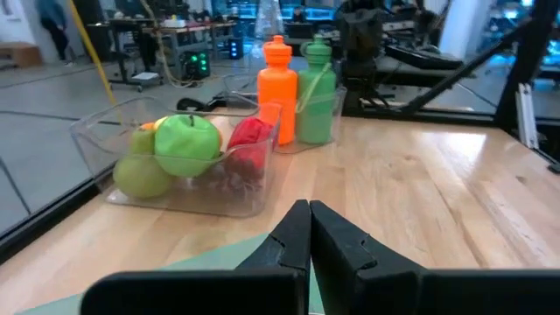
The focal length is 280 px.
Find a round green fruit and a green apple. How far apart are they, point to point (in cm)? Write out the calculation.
Round green fruit: pixel (143, 180), depth ≈ 34.5 cm
Green apple: pixel (187, 135), depth ≈ 32.4 cm
Gap across the image ≈ 8.2 cm
Depth gap = 34.5 − 32.4 = 2.1 cm
Distance = √(gap across the image² + depth gap²) = √(8.2² + 2.1²) = 8.5 cm
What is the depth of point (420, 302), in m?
0.036
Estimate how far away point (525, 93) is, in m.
0.614
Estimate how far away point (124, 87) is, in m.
3.966
